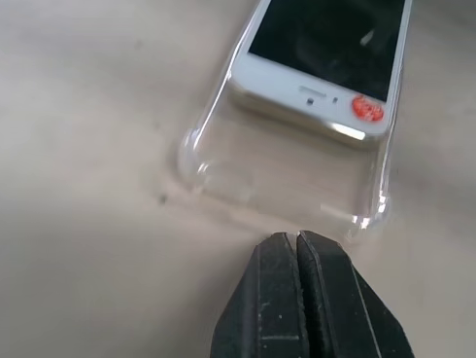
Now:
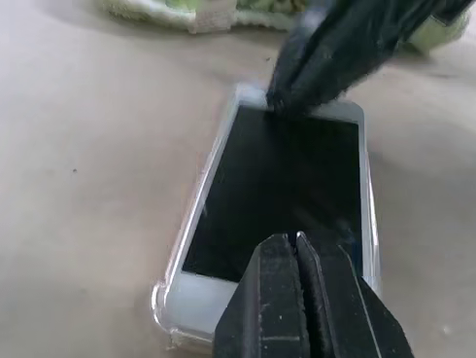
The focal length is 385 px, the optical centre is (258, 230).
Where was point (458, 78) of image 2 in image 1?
out of view
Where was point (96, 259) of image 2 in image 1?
out of view
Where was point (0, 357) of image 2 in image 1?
out of view
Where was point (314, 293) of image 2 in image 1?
on the gripper
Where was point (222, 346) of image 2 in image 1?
on the gripper
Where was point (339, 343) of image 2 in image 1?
on the gripper
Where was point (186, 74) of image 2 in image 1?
out of view
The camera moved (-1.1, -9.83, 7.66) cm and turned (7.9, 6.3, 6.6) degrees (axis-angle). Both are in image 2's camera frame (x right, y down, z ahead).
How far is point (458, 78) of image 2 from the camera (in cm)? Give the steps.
Match in image 1: out of view, so can't triangulate
Depth ≈ 22.3 cm
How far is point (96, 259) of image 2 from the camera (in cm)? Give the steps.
Match in image 1: out of view, so can't triangulate
Depth ≈ 10.1 cm
